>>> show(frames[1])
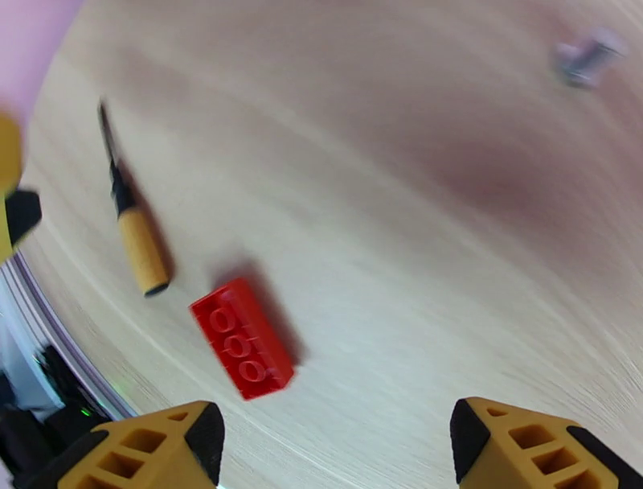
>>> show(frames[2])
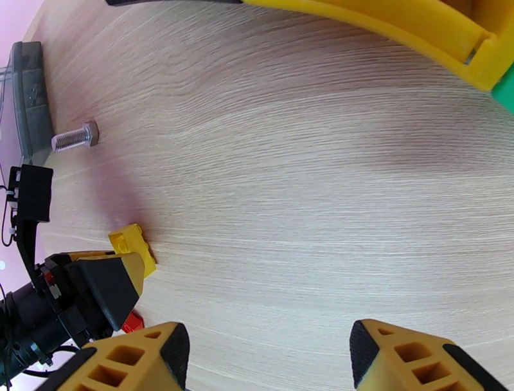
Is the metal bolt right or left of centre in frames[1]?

Right

